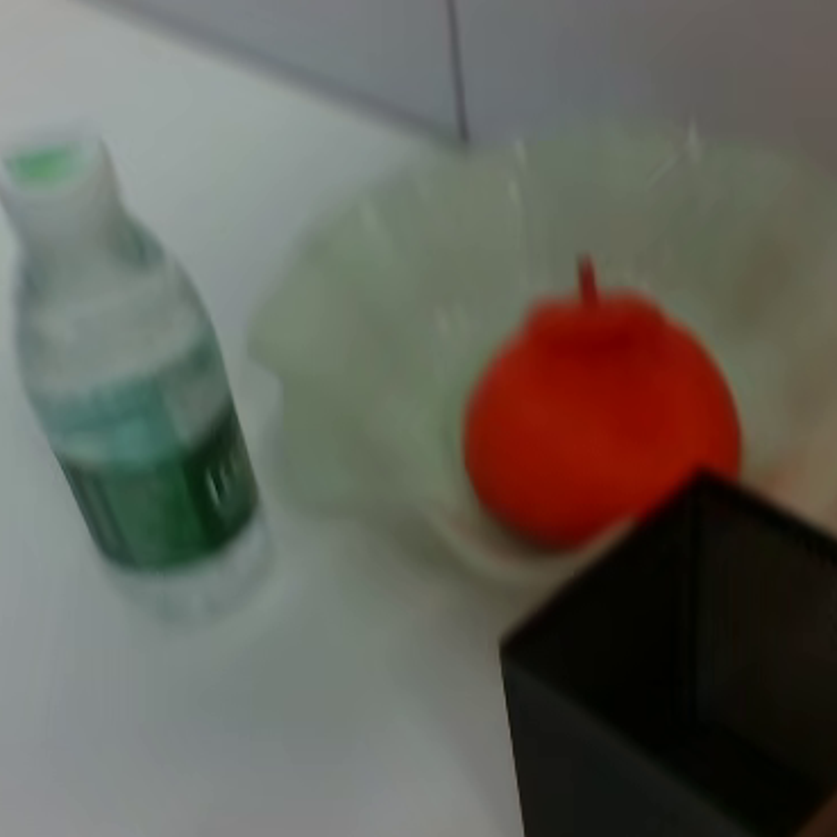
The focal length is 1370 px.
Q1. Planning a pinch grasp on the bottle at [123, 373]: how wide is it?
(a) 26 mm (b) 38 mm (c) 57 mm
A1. c

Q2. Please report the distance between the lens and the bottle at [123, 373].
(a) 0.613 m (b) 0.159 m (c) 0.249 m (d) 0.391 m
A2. d

